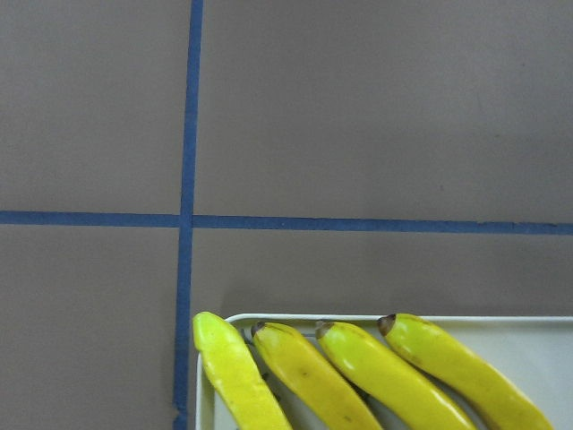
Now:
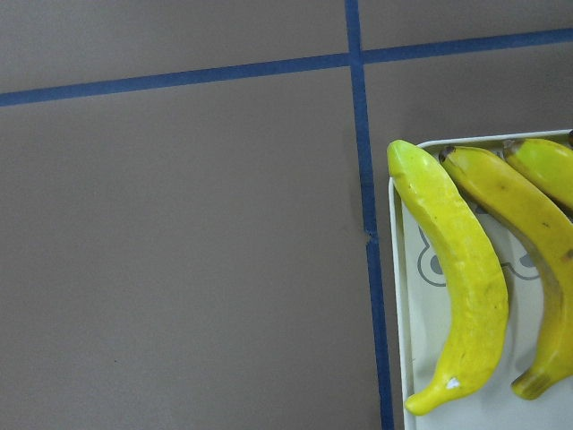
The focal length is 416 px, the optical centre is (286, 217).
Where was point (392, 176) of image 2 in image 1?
[197, 350]
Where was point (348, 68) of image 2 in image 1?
[177, 230]
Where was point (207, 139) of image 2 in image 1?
[14, 284]
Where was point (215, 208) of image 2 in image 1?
[5, 363]
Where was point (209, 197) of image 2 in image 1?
[1, 349]
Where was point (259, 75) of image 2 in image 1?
[84, 225]
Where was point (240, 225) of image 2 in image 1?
[30, 386]
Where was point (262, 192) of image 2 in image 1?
[64, 349]
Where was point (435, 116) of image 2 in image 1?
[258, 286]
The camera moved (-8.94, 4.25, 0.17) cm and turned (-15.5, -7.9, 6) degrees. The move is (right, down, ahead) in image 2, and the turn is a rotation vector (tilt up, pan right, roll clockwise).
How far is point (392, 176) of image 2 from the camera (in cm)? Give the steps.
Same point in image 1: (197, 350)
Lens distortion: small
Corrected for the turn = (197, 350) rotated by (15.5, 7.9, -6) degrees = (266, 237)
Parallax in x = 266 − 392 = -126 px
Pixels from centre = 266 − 286 = -20 px
Depth = (focal length × move right − pixels from centre × move ahead) ÷ parallax = (416 × (-8.94) − (-20) × 0.17) ÷ (-126) = (-3719.04 − (-3.4)) ÷ (-126) = -3715.64 ÷ (-126) = 29.5 cm
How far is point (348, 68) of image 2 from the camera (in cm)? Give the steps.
Same point in image 1: (177, 230)
Lens distortion: small
Corrected for the turn = (177, 230) rotated by (15.5, 7.9, -6) degrees = (231, 125)
Parallax in x = 231 − 348 = -117 px
Pixels from centre = 231 − 286 = -55 px
Depth = (focal length × move right − pixels from centre × move ahead) ÷ parallax = (416 × (-8.94) − (-55) × 0.17) ÷ (-117) = (-3719.04 − (-9.35)) ÷ (-117) = -3709.69 ÷ (-117) = 31.7 cm
